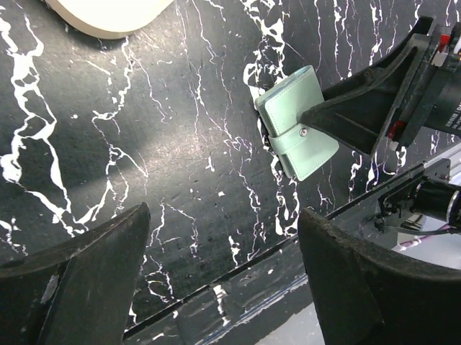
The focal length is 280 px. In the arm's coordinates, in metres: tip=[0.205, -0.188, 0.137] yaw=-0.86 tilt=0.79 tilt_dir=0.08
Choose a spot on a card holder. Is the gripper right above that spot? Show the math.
Card holder: pixel (303, 149)
Where the gripper would land: (153, 165)
Error right in the image: about 0.161 m
Error up in the image: about 0.005 m
Image right, in the arm's axes = (cos(yaw), sin(yaw)) = (cos(-0.86), sin(-0.86)) = (0.652, -0.758)
Image up, in the arm's axes = (-sin(yaw), cos(yaw)) = (0.758, 0.652)
Move = error right * image right + error up * image up = 0.161 * (0.652, -0.758) + 0.005 * (0.758, 0.652) = (0.109, -0.119) m
New position = tip + move = (0.205, -0.188) + (0.109, -0.119) = (0.314, -0.307) m
Distance to move = sqrt(0.109^2 + (-0.119)^2) = 0.161 m
Lined up (within 0.02 m)? 0.161 >= 0.02, so no
